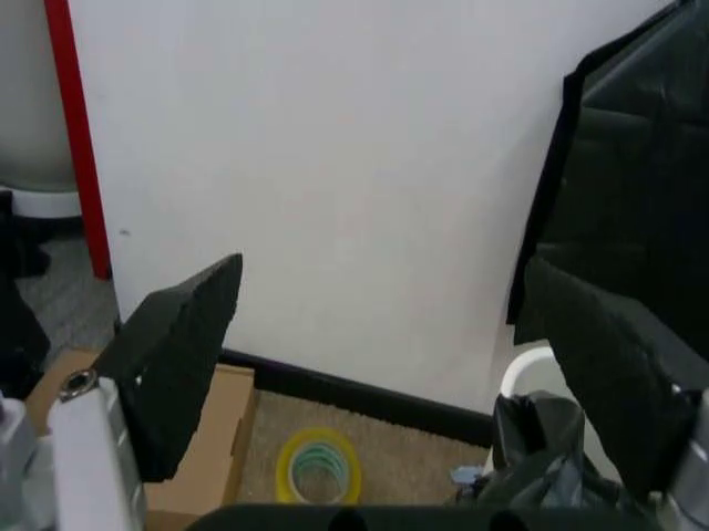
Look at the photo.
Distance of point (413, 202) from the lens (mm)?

493 mm

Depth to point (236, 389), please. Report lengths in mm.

564 mm

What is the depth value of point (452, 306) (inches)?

21.4 in

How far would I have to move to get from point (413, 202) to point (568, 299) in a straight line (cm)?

39.7 cm

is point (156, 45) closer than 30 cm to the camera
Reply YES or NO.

NO

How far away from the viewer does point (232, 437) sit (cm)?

50.9 cm

